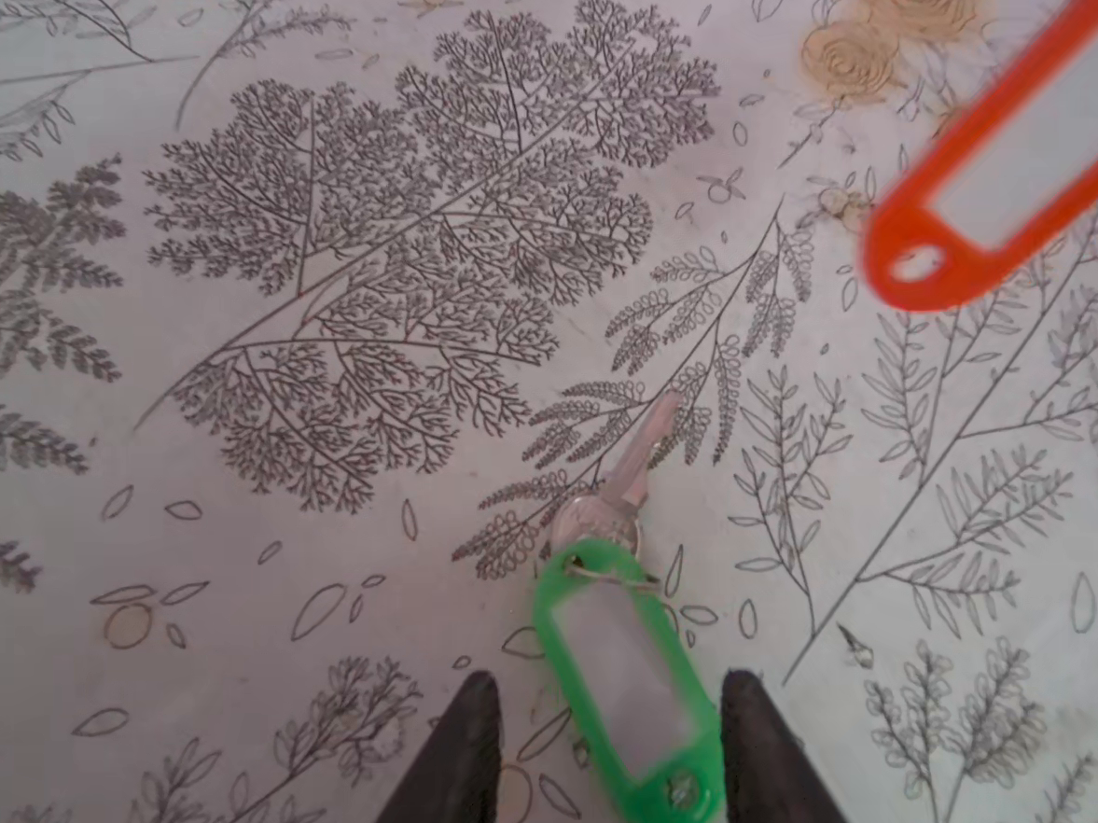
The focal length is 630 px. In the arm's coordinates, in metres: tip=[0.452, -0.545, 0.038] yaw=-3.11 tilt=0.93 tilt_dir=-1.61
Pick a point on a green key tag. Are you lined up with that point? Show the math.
Green key tag: at (644, 713)
Going straight down, the gripper lands at: (599, 705)
Error right in the image ≈ 0.008 m
Error up in the image ≈ -0.001 m
Image right, in the arm's axes = (cos(yaw), sin(yaw)) = (cos(-3.11), sin(-3.11)) = (-1.000, -0.032)
Image up, in the arm's axes = (-sin(yaw), cos(yaw)) = (0.032, -1.000)
Move = error right × image right + error up × image up = 0.008 × (-1.000, -0.032) + (-0.001) × (0.032, -1.000) = (-0.008, 0.001) m
Goal = tip + move = (0.452, -0.545) + (-0.008, 0.001) = (0.444, -0.544) m
Length of the move = √((-0.008)² + 0.001²) = 0.008 m
Lined up (within 0.02 m)? 0.008 < 0.02, so yes
